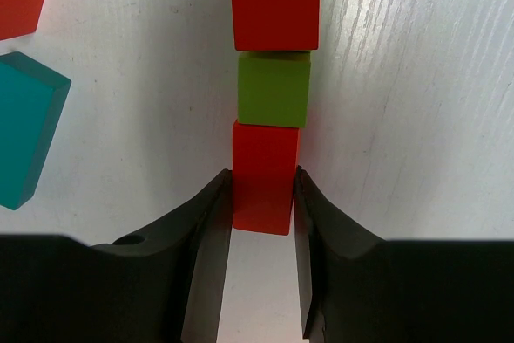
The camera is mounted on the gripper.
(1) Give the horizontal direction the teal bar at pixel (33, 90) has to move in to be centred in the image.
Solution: Right.
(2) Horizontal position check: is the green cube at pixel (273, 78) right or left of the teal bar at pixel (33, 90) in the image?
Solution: Right.
